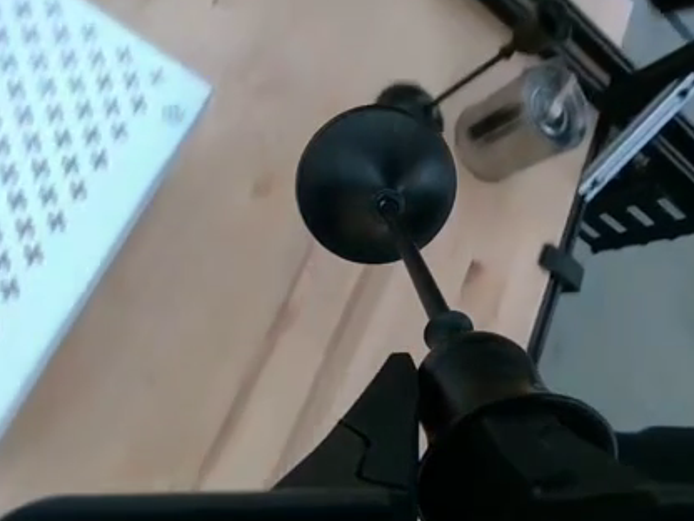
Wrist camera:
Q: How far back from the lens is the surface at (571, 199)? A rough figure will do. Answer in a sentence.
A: From where the picture was taken, the surface at (571, 199) is about 56 cm away.
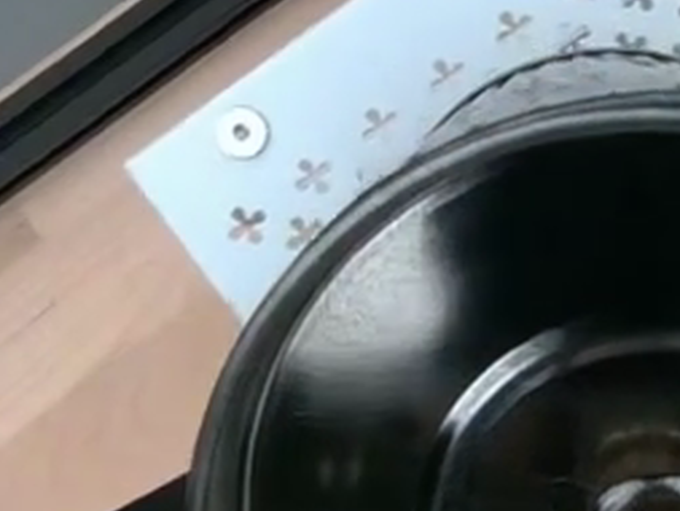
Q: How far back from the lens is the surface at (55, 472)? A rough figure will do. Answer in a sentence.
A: From where the picture was taken, the surface at (55, 472) is about 32 cm away.
